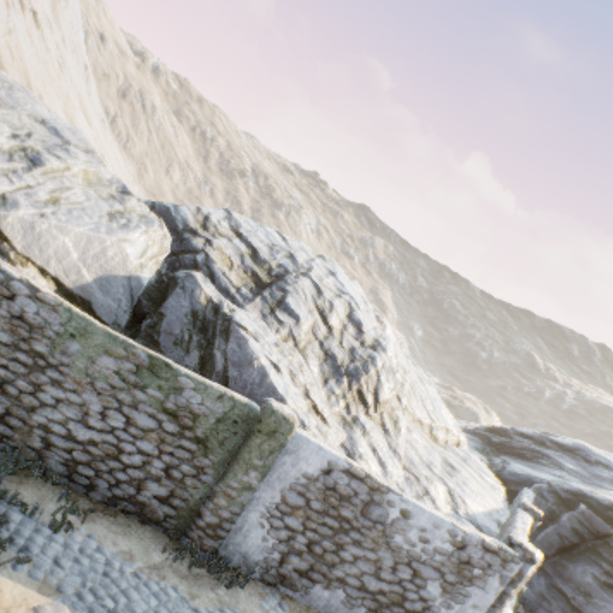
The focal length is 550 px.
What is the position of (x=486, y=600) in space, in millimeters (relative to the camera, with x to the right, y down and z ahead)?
(3663, 6043, 10925)

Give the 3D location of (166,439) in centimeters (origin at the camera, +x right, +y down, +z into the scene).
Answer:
(-258, 247, 969)

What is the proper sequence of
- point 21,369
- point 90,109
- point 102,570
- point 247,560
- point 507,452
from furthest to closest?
1. point 90,109
2. point 507,452
3. point 247,560
4. point 21,369
5. point 102,570

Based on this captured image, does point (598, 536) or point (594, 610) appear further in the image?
point (598, 536)

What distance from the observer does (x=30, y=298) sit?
29.9 ft

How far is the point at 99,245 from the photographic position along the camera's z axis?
12.2 meters

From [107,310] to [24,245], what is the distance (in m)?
2.30

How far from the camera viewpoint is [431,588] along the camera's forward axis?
1075 centimetres

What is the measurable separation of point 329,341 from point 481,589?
9.32 meters

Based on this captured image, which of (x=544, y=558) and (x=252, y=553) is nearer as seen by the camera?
(x=252, y=553)

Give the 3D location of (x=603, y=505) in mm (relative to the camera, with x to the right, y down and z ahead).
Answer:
(10777, 7360, 20194)

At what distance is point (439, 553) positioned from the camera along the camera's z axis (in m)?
10.7

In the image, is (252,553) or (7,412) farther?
(252,553)

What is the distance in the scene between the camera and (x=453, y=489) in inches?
672

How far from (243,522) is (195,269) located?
28.6 feet

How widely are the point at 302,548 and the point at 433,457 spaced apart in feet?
31.9

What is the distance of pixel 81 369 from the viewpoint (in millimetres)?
9353

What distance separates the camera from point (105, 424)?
9521 mm

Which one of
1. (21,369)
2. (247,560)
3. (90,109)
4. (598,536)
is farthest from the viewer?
(90,109)

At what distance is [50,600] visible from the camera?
688cm

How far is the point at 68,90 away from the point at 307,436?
4817 centimetres

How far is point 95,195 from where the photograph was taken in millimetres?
13390

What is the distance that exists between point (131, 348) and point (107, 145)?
217ft
